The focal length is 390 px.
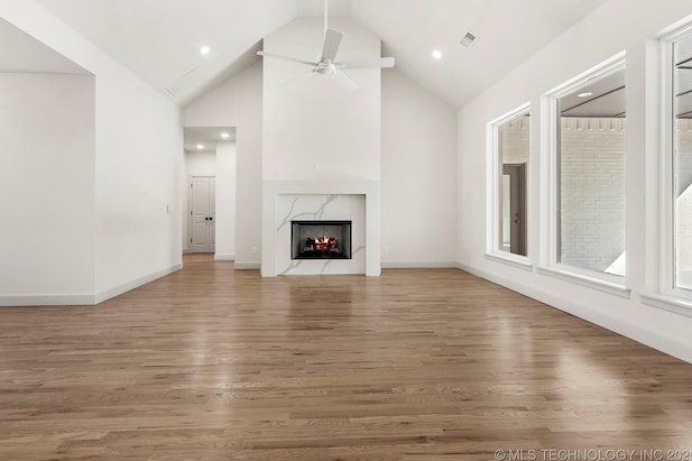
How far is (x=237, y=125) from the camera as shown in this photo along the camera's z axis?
712 centimetres

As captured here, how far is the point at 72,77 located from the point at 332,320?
3.65 meters

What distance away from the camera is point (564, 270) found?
13.2 feet

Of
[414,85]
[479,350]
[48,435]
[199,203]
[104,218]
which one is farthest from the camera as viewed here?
[199,203]

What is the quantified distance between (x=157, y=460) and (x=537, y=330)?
2.84 metres

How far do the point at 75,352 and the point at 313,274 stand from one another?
4.01 meters

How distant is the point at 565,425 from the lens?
1.70 m

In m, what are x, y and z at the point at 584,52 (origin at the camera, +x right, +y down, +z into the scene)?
(2.15, -1.61, 3.56)

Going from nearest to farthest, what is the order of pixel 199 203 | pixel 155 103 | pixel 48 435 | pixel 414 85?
pixel 48 435 < pixel 155 103 < pixel 414 85 < pixel 199 203

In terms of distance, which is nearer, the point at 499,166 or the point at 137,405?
the point at 137,405

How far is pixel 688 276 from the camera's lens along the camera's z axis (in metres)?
2.73

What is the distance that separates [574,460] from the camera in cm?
146

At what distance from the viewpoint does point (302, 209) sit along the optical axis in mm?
6428

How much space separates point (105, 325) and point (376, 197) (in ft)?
13.7

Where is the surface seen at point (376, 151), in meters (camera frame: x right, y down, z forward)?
(0.49, -1.27, 6.37)

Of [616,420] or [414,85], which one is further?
[414,85]

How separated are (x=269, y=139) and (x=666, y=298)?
208 inches

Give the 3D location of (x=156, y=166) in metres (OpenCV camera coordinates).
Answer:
(-2.81, -0.95, 5.79)

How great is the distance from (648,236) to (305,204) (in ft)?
15.0

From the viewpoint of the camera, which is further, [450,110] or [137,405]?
[450,110]

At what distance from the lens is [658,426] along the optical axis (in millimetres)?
1695

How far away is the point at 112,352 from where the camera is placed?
8.60ft

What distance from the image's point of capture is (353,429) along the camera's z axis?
1663mm
